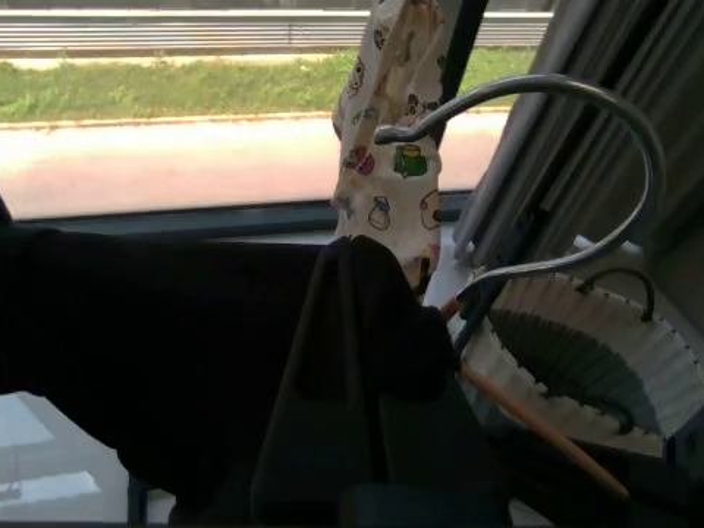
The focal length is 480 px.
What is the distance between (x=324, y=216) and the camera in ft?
4.17

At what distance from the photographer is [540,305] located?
3.229 feet

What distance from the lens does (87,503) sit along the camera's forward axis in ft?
2.67

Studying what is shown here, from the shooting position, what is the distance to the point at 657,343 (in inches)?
34.84

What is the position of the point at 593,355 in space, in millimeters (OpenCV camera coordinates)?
(480, 183, 993)

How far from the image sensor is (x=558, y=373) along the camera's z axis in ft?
3.46

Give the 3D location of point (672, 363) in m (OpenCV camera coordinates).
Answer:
(0.551, 0.171, 0.868)

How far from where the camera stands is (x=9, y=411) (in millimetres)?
865

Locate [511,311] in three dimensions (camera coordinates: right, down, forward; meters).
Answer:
(0.319, 0.096, 0.991)

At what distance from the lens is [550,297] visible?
3.163 ft

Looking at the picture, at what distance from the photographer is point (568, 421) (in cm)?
75.7

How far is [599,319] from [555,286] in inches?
3.91

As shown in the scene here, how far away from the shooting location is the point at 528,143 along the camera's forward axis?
3.661 ft
